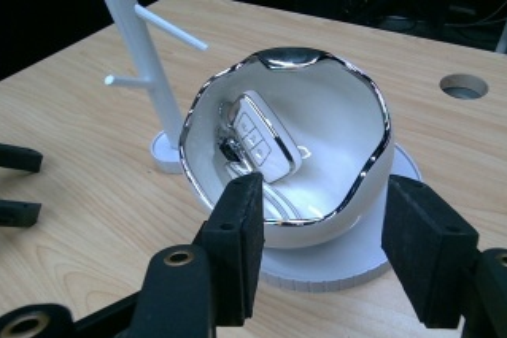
If the robot picked up the white car key fob, it would carry it to the white stand at [132, 18] by moving it to the left in the frame.
If the white stand at [132, 18] were picked up and set down at the white bowl at [317, 97], it would have traveled across the image to the right.
In this shot, the vertical image direction of the white bowl at [317, 97] with respect to the white stand at [132, 18] is down.
The answer for where the white car key fob is vertically in the image relative to the white stand at [132, 18] is down.
